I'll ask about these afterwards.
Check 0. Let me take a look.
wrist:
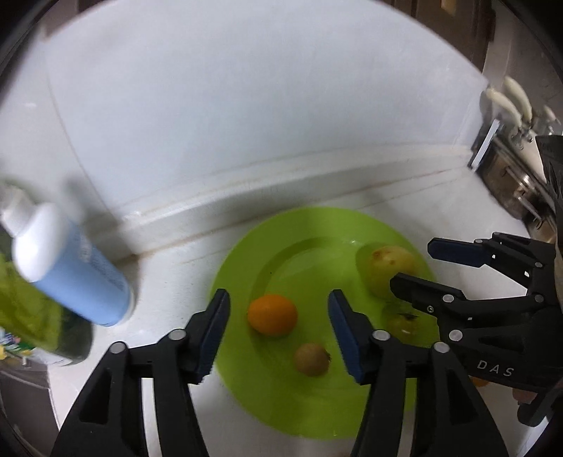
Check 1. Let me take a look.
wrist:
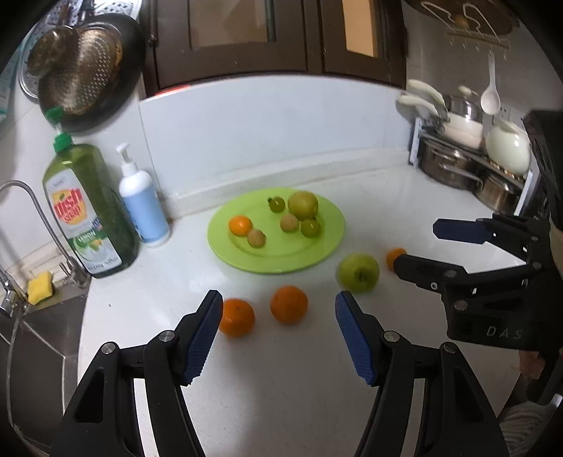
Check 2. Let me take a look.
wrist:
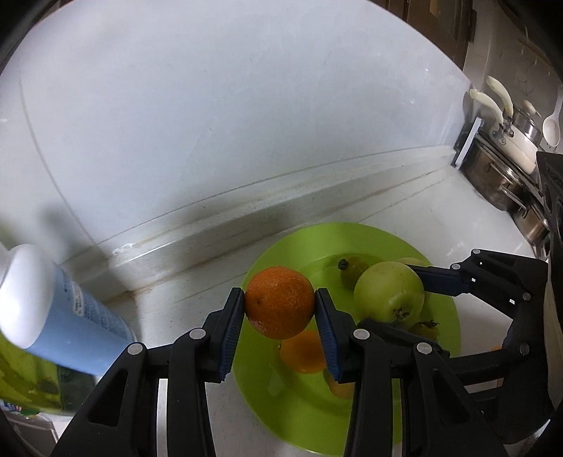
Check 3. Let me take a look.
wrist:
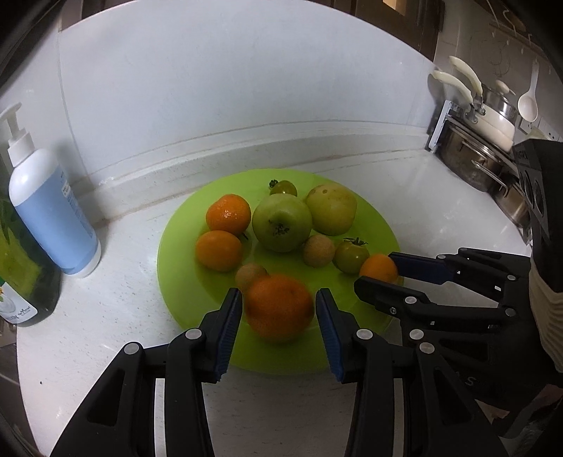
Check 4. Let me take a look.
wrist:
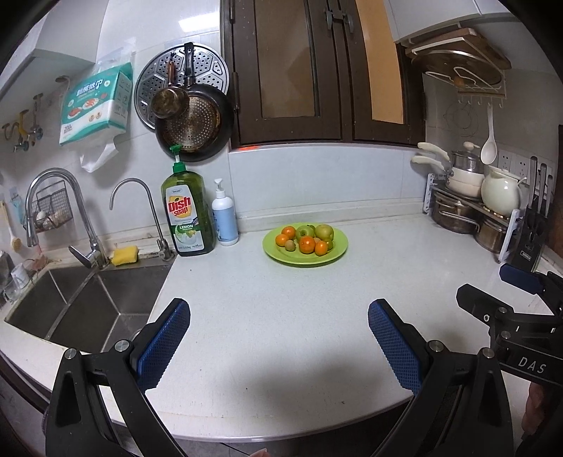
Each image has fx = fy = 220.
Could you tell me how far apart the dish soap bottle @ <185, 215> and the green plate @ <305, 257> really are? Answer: around 31.4 centimeters
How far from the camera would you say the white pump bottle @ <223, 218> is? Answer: around 55.9 centimeters
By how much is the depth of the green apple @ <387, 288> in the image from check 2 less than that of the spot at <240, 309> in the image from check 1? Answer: 9.3 centimeters
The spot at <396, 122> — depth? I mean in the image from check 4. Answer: around 65.4 centimeters
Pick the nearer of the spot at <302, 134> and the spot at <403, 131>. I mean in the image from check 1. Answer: the spot at <302, 134>
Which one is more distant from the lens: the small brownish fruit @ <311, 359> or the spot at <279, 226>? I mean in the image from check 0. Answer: the spot at <279, 226>
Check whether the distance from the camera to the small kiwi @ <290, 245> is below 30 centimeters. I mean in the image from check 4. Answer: nope
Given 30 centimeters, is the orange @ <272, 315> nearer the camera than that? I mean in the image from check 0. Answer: yep
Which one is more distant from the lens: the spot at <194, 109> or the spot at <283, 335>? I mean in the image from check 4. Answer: the spot at <194, 109>
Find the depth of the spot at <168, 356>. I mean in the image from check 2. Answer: around 6.6 centimeters
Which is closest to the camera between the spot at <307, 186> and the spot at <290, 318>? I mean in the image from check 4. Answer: the spot at <290, 318>
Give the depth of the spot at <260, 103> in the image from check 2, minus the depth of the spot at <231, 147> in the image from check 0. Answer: -4.6 centimeters
